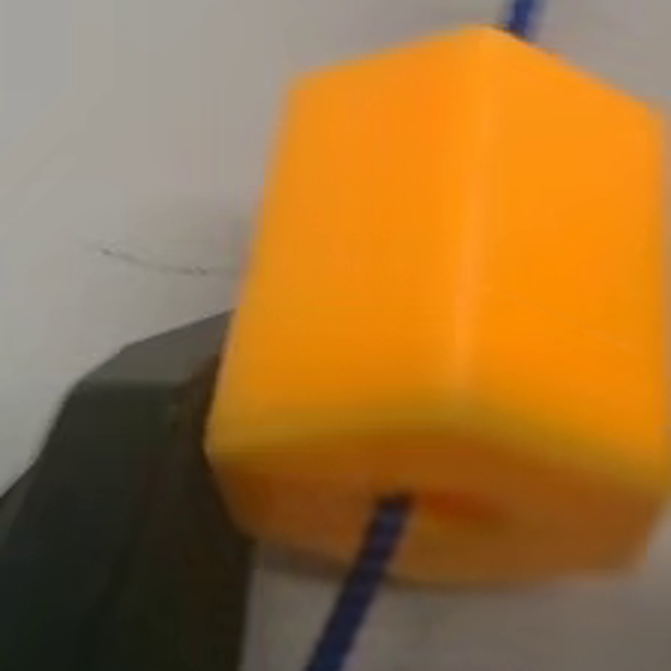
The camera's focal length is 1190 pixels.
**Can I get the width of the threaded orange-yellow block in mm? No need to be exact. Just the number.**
28

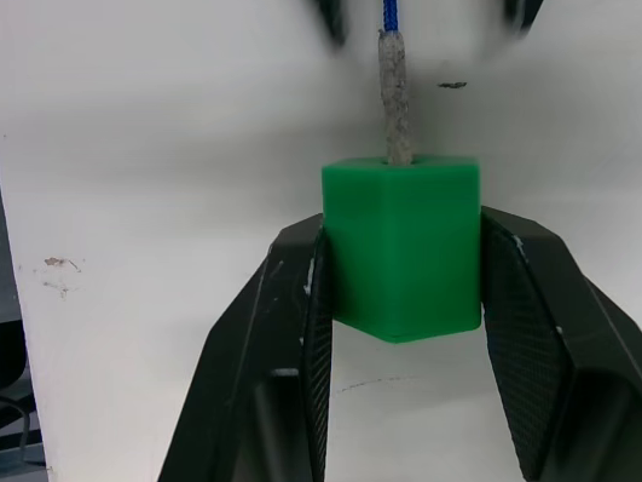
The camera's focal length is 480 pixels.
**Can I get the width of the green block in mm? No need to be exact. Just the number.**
26

